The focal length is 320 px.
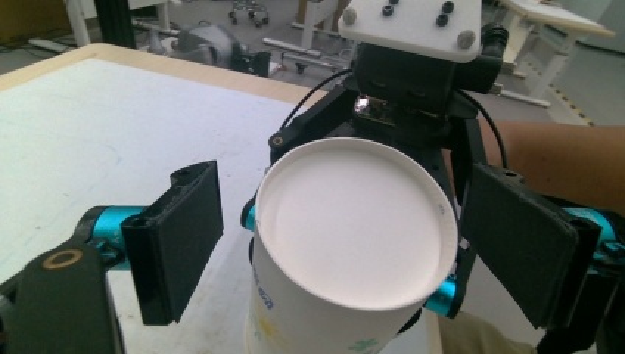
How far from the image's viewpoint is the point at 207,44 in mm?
1735

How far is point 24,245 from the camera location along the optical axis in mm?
232

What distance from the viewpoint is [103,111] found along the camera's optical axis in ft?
1.257

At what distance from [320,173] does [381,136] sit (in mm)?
80

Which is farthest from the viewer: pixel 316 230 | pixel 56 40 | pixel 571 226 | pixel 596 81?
pixel 596 81

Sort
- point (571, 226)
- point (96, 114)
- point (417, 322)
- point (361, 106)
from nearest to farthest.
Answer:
1. point (571, 226)
2. point (361, 106)
3. point (417, 322)
4. point (96, 114)

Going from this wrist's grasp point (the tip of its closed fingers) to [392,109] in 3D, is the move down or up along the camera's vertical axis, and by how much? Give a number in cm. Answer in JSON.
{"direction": "up", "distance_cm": 4.1}

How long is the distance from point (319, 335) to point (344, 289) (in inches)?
1.09

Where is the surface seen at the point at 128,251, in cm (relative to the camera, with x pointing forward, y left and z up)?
(6.7, 3.9, -1.6)

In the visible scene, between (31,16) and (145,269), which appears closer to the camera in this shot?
(145,269)

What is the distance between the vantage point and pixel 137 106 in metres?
0.403

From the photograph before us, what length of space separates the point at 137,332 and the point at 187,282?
160mm

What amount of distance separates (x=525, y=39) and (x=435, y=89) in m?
3.662

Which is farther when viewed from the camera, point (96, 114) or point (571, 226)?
point (96, 114)

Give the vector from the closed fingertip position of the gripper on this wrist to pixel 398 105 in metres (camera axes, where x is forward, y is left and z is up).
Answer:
(0.046, -0.033, 0.043)

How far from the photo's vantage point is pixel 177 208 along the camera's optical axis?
0.246ft

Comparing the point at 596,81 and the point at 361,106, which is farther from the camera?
the point at 596,81

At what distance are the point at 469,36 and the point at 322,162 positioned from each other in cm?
6.7

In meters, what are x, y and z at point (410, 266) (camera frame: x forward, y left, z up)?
(0.081, -0.025, -0.023)

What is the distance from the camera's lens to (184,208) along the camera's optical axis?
0.256ft

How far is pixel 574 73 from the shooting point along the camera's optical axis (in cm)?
301.9

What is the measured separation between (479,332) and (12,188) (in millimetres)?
452

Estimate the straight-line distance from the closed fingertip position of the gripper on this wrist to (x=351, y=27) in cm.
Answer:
6.7

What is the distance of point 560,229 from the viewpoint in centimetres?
6.5

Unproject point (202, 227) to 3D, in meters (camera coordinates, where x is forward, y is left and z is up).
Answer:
(0.088, 0.030, -0.014)

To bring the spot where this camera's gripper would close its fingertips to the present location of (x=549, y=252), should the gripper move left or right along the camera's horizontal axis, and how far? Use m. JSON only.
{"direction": "right", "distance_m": 0.040}

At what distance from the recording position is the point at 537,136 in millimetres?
245
